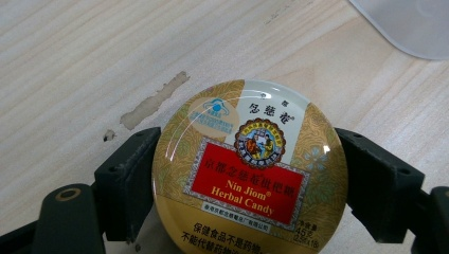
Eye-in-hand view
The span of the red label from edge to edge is 1.5 centimetres.
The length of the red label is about 3.6 centimetres.
